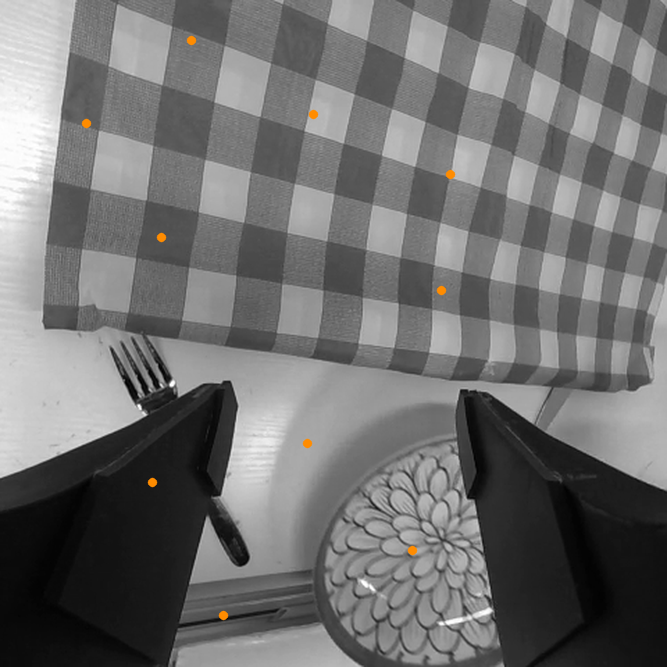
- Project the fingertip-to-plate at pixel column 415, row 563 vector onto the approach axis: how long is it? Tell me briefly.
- I'd say 51mm.
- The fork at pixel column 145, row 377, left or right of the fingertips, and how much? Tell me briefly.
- Maybe 129mm left.
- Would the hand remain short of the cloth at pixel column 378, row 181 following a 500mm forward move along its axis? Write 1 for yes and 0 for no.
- 0
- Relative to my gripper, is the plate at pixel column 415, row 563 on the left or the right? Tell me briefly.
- Confirmed: right.
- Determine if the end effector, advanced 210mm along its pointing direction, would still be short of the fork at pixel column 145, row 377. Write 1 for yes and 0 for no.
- 0
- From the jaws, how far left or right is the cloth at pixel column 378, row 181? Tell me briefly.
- 14mm right or so.
